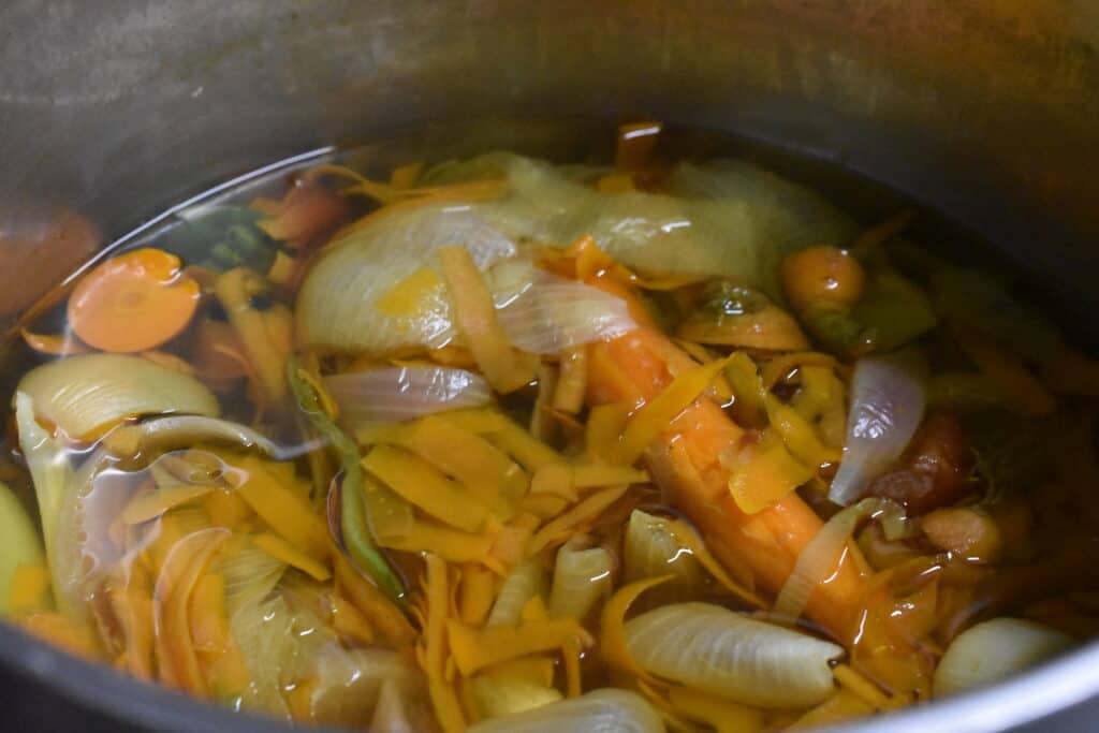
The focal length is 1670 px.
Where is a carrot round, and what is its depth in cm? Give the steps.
Location: (133, 303)
Opposite edges: (70, 322), (196, 282)
Size in the image = √((196 - 70)² + (322 - 282)²) = 132 px
Actual size ≈ 3.4 cm
Depth = focal length · actual size / size in the image = 1670 · 3.4 / 132 = 43.0 cm
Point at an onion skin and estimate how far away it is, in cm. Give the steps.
Location: (733, 656)
Opposite edges: (626, 630), (832, 680)
Size in the image = √((832 - 626)² + (680 - 630)²) = 212 px
Actual size ≈ 4.3 cm
Depth = focal length · actual size / size in the image = 1670 · 4.3 / 212 = 33.9 cm
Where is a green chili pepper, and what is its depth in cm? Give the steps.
Location: (350, 488)
Opposite edges: (294, 356), (396, 600)
Size in the image = √((396 - 294)² + (600 - 356)²) = 264 px
Actual size ≈ 5.9 cm
Depth = focal length · actual size / size in the image = 1670 · 5.9 / 264 = 37.3 cm
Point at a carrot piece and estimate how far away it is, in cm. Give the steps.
Location: (711, 480)
Opposite edges: (595, 282), (845, 639)
Size in the image = √((845 - 595)² + (639 - 282)²) = 436 px
Actual size ≈ 9.8 cm
Depth = focal length · actual size / size in the image = 1670 · 9.8 / 436 = 37.5 cm
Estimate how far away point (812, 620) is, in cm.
35.9
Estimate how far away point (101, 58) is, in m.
0.426
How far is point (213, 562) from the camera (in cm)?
36.2
